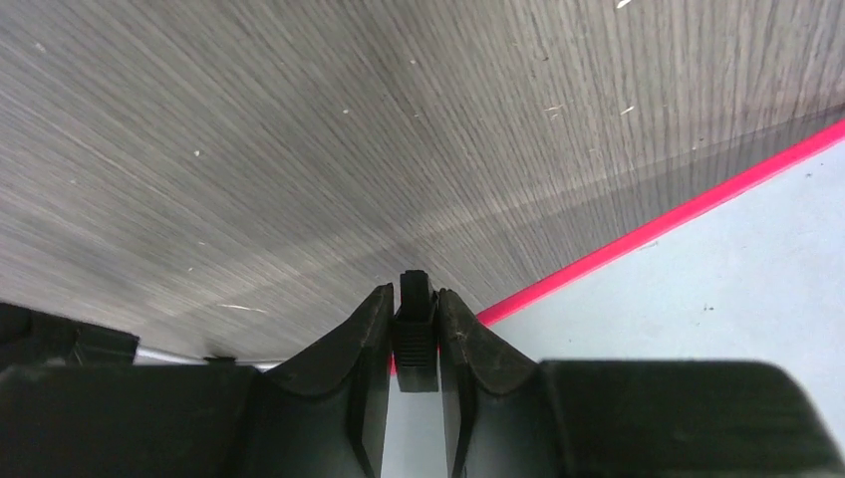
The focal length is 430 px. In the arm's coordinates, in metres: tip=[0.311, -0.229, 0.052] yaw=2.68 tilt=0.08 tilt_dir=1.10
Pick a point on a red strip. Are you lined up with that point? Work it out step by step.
Red strip: at (822, 139)
Where the gripper would land: (415, 293)
Gap right in the picture ≈ 0.135 m
Gap up in the picture ≈ 0.037 m
Picture right, in the arm's axes = (cos(yaw), sin(yaw)) = (cos(2.68), sin(2.68)) = (-0.895, 0.445)
Picture up, in the arm's axes = (-sin(yaw), cos(yaw)) = (-0.445, -0.895)
Move = gap right · picture right + gap up · picture up = 0.135 · (-0.895, 0.445) + 0.037 · (-0.445, -0.895) = (-0.137, 0.027) m
New position = tip + move = (0.311, -0.229) + (-0.137, 0.027) = (0.174, -0.202) m
Distance to move = √((-0.137)² + 0.027²) = 0.140 m
Lined up (within 0.02 m)? 0.140 ≥ 0.02, so no
